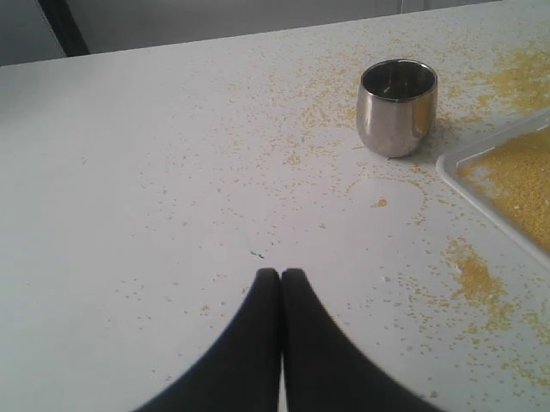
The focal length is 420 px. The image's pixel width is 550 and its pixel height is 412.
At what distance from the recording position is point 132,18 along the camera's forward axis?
1031mm

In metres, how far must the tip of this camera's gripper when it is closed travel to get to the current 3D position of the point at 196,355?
0.206

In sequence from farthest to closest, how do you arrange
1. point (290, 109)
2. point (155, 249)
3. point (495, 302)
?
point (290, 109)
point (155, 249)
point (495, 302)

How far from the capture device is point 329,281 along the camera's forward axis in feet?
1.073

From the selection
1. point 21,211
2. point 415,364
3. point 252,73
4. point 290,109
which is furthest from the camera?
point 252,73

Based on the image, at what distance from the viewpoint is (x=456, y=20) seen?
2.016 ft

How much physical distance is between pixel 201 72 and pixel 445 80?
1.070 ft

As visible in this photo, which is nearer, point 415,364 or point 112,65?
point 415,364

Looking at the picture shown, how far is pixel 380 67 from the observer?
40.6cm

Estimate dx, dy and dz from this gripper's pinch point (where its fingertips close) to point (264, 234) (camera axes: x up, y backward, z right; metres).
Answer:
(-0.010, -0.251, -0.011)

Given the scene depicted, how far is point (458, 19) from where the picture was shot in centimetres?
61.6

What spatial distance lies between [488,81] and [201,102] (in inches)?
13.61

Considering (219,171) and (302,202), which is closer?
(302,202)

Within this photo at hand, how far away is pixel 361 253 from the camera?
34.2 cm

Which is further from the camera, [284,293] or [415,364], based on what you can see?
[415,364]

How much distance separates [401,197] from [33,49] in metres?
0.985

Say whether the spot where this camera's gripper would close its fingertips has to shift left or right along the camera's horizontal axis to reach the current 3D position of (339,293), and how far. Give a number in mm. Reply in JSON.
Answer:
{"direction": "right", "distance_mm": 47}

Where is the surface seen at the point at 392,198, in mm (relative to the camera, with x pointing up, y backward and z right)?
(-10, -382, 106)

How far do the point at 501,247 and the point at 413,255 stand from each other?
0.066 meters

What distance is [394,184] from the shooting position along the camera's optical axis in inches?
15.53

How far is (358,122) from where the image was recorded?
0.415 meters

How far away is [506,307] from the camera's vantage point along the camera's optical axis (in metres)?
0.294

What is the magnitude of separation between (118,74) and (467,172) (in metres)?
0.504

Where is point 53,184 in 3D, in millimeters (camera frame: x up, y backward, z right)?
(3, -459, -237)

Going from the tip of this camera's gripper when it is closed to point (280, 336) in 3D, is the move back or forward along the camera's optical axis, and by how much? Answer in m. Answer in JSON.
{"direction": "back", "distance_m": 0.027}

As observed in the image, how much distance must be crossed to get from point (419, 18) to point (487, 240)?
42.1 centimetres

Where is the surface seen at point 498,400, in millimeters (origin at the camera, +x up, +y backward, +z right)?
(-127, -254, 133)
